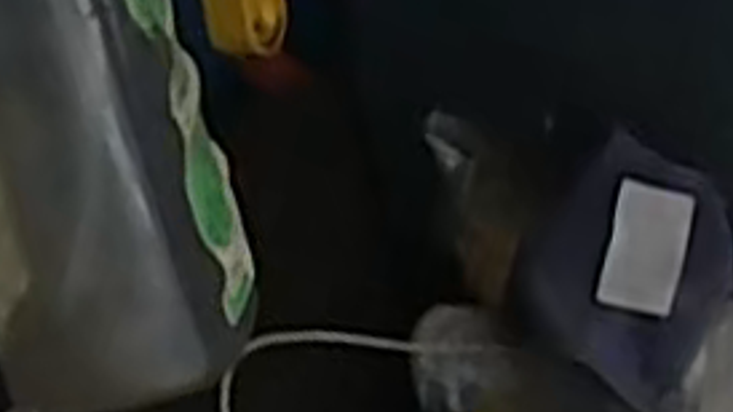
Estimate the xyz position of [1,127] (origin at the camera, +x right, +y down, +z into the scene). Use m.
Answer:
(-0.086, -0.019, 0.381)

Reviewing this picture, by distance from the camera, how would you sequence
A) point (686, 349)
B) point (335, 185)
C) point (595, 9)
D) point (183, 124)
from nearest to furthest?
point (183, 124) → point (595, 9) → point (686, 349) → point (335, 185)

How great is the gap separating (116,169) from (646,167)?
0.585m

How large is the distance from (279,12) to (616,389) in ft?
0.899

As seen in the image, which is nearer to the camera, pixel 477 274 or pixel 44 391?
pixel 44 391

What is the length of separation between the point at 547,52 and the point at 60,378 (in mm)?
512

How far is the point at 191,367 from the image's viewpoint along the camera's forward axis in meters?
0.356

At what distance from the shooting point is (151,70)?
0.331 m

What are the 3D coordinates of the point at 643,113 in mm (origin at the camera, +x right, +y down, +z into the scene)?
(154, -51, 892)

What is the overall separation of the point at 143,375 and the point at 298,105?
60.1 cm

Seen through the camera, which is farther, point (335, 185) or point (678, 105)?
point (335, 185)

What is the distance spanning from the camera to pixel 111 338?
1.195ft

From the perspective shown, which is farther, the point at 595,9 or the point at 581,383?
the point at 581,383

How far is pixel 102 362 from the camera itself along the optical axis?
0.363m

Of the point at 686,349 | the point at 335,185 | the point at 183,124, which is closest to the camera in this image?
the point at 183,124

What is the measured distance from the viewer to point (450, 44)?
0.858m

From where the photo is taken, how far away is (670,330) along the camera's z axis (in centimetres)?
86.7

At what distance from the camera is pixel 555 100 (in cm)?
88.6

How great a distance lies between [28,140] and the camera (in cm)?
37.8

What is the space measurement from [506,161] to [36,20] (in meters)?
0.611

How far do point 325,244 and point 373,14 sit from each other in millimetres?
209

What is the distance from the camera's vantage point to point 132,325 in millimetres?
362

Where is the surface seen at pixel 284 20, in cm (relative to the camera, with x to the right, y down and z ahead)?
(-4.5, -10.2, 87.8)
